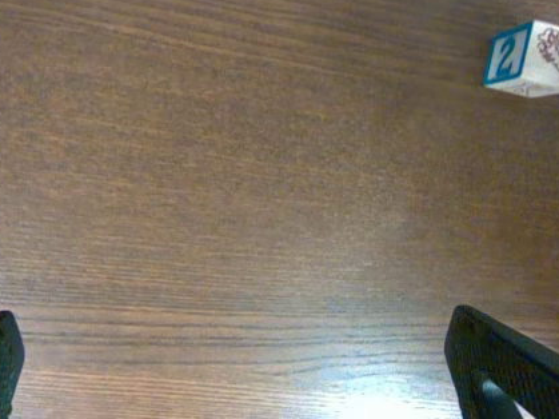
Q: in the gripper's frame, how should the end effector translate to align with the blue-and-white cube at x=536, y=51?
Answer: 151 mm to the right; 35 mm up
Robot self-check: advance 200 mm in gripper direction; still short of the blue-and-white cube at x=536, y=51? Write 1 for yes and 0 for no.
Answer: 0
